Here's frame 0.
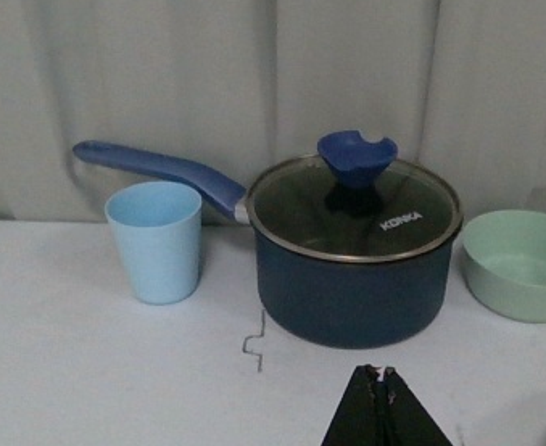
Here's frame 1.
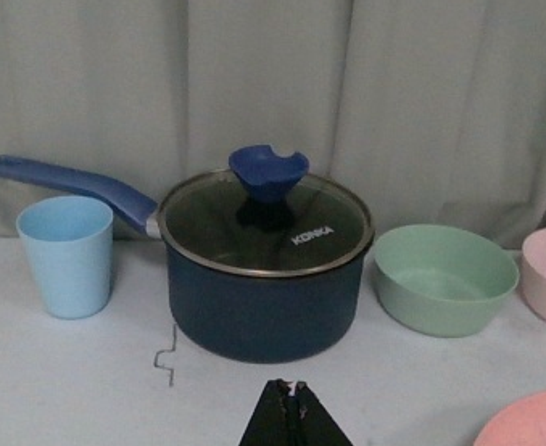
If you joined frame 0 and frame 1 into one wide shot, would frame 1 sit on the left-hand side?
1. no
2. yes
1
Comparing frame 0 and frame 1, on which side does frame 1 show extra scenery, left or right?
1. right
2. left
1
